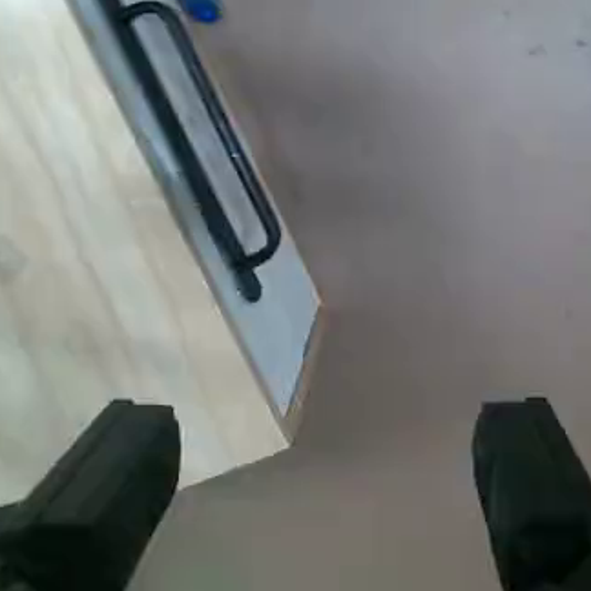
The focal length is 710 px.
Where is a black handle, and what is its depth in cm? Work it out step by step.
Location: (123, 13)
Edge pixels: (135, 4), (262, 263)
Apparent size = sqrt((262 - 135)^2 + (263 - 4)^2) = 288 px
Real size ≈ 16.5 cm
Distance = focal length * real size / apparent size = 710 * 16.5 / 288 = 40.7 cm
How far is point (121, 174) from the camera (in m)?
0.366
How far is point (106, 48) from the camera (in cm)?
37.3
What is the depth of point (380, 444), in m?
0.623
